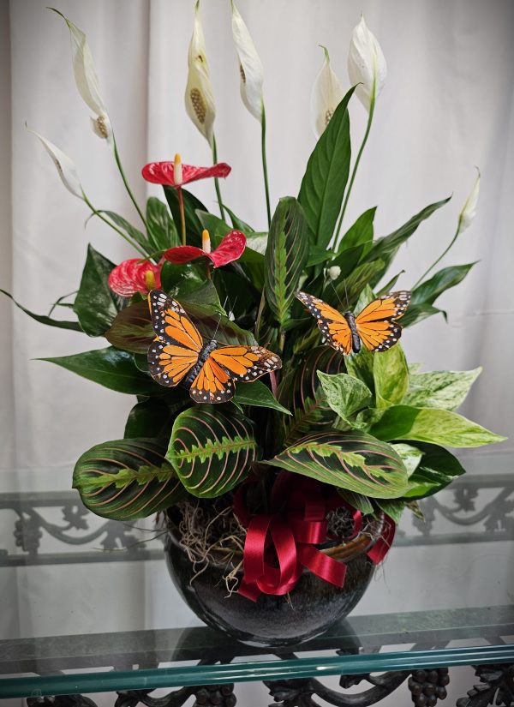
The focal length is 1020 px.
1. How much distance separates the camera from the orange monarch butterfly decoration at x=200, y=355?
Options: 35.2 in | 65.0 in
35.2 in
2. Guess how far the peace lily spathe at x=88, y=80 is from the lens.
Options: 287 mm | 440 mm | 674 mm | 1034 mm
1034 mm
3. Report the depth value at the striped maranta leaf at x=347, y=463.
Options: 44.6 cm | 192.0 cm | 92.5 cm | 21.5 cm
92.5 cm
